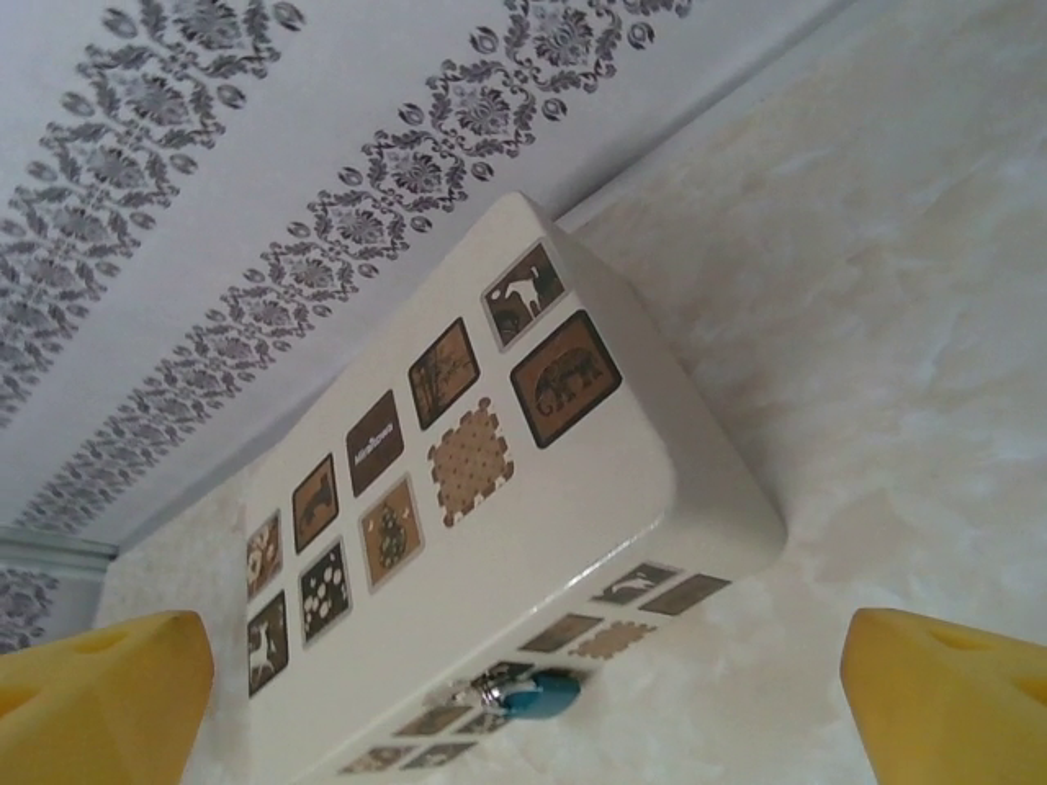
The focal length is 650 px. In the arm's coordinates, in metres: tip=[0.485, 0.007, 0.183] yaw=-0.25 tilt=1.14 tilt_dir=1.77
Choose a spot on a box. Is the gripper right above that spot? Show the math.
Box: pixel (514, 491)
Spot straight below the gripper: (896, 699)
Gap right in the picture ~ -0.081 m
Gap up in the picture ~ 0.067 m
Picture right, in the arm's axes = (cos(yaw), sin(yaw)) = (cos(-0.25), sin(-0.25)) = (0.969, -0.247)
Picture up, in the arm's axes = (-sin(yaw), cos(yaw)) = (0.247, 0.969)
Move = gap right * picture right + gap up * picture up = -0.081 * (0.969, -0.247) + 0.067 * (0.247, 0.969) = (-0.062, 0.085) m
Goal = tip + move = (0.485, 0.007) + (-0.062, 0.085) = (0.423, 0.092) m
Length of the move = sqrt((-0.062)**2 + 0.085**2) = 0.105 m
Lined up (within 0.02 m)? 0.105 >= 0.02, so no
